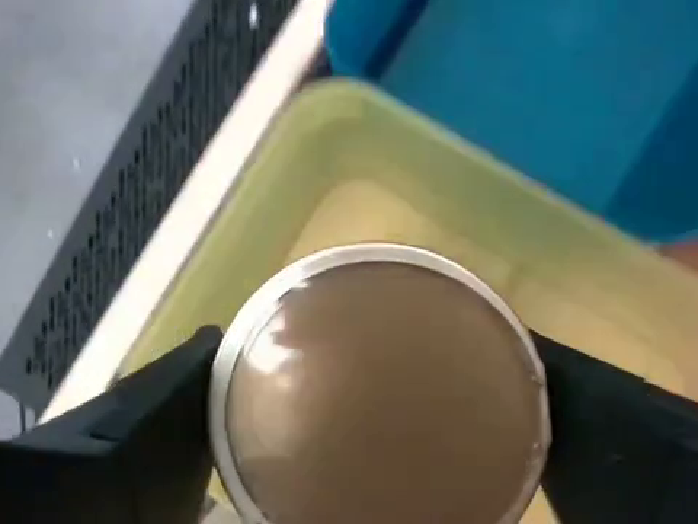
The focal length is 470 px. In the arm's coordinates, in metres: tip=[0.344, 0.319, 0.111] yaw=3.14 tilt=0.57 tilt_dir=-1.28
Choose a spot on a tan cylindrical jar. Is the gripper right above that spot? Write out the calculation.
Tan cylindrical jar: pixel (380, 393)
Where the gripper would land: (361, 349)
Offset right in the image ≈ 0.005 m
Offset up in the image ≈ -0.008 m
Image right, in the arm's axes = (cos(yaw), sin(yaw)) = (cos(3.14), sin(3.14)) = (-1.000, 0.002)
Image up, in the arm's axes = (-sin(yaw), cos(yaw)) = (-0.002, -1.000)
Move = offset right · image right + offset up · image up = 0.005 · (-1.000, 0.002) + (-0.008) · (-0.002, -1.000) = (-0.005, 0.008) m
Goal = tip + move = (0.344, 0.319) + (-0.005, 0.008) = (0.339, 0.327) m
Distance to move = √((-0.005)² + 0.008²) = 0.009 m
Lined up (within 0.02 m)? 0.009 < 0.02, so yes
